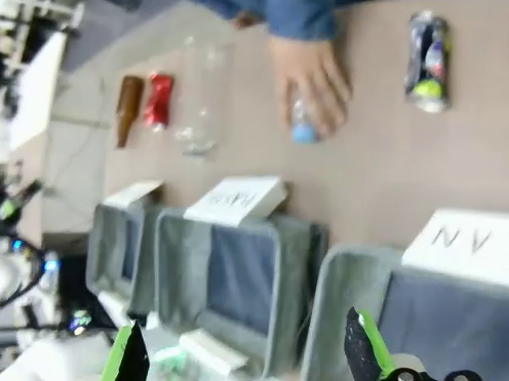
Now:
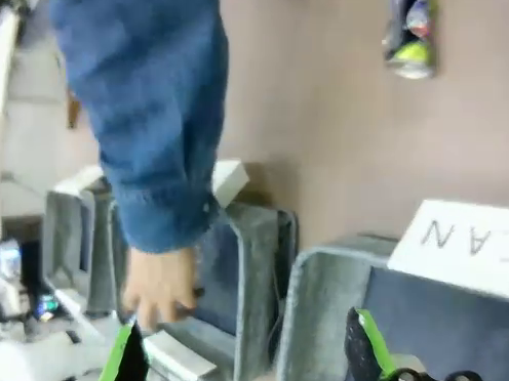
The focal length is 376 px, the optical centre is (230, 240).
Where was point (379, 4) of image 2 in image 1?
[401, 43]
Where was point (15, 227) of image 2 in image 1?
[56, 243]
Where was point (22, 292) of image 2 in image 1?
[56, 305]
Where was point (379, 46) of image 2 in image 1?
[401, 82]
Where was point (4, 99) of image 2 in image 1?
[49, 116]
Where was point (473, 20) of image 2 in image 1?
[480, 56]
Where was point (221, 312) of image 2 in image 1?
[255, 316]
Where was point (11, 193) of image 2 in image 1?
[54, 210]
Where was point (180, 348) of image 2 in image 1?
[215, 346]
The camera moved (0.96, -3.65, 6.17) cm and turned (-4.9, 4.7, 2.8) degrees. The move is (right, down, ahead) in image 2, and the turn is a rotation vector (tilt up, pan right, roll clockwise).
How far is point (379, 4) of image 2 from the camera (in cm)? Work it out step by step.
Same point in image 1: (401, 43)
Lens distortion: too large to triangulate
Estimated depth ≈ 34.2 cm
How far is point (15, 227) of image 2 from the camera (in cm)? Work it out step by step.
Same point in image 1: (56, 243)
Lens distortion: too large to triangulate
Estimated depth ≈ 184.3 cm
